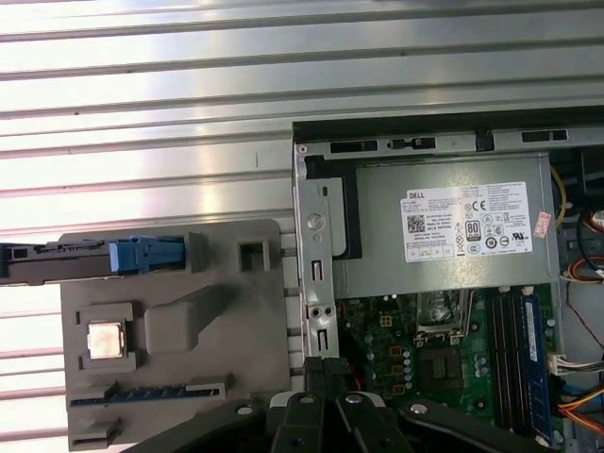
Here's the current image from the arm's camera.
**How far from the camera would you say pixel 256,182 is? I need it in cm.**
approximately 38.0 centimetres

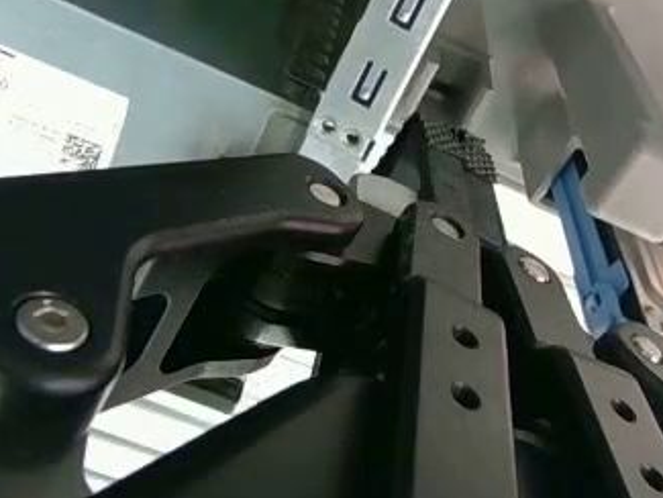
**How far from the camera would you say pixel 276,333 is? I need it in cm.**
approximately 11.3 centimetres

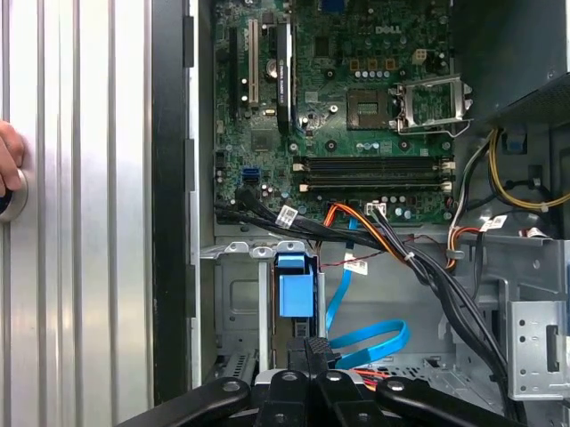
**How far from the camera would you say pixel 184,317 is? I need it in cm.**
approximately 20.9 centimetres

